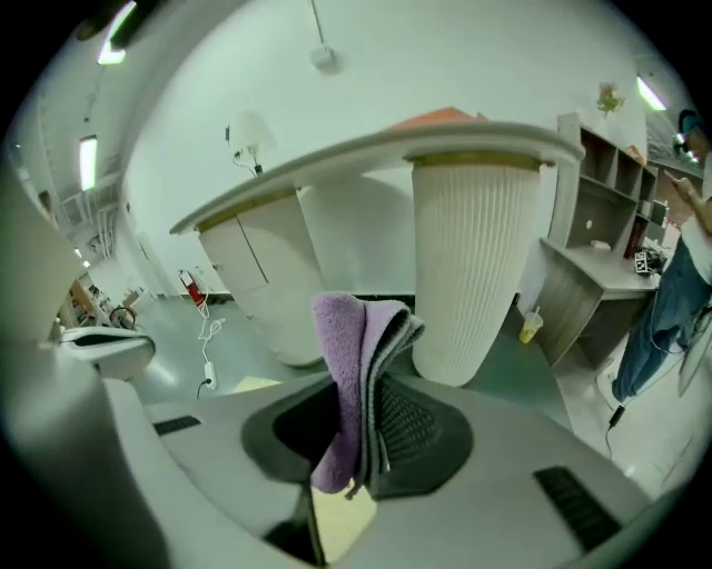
(1) In this image, which is closer: the cloth at (346, 379) or the spot at pixel (452, 226)?
Solution: the cloth at (346, 379)
(2) In terms of distance to the camera, which is greater: the spot at pixel (324, 313) or the spot at pixel (313, 268)?
Solution: the spot at pixel (313, 268)
(3) Pick the farther one: the spot at pixel (426, 276) or the spot at pixel (402, 188).
Solution: the spot at pixel (402, 188)
(4) Distance of the spot at pixel (251, 370) from the lens? A rough figure will do. Say it as you would aloud.
Solution: eighty centimetres
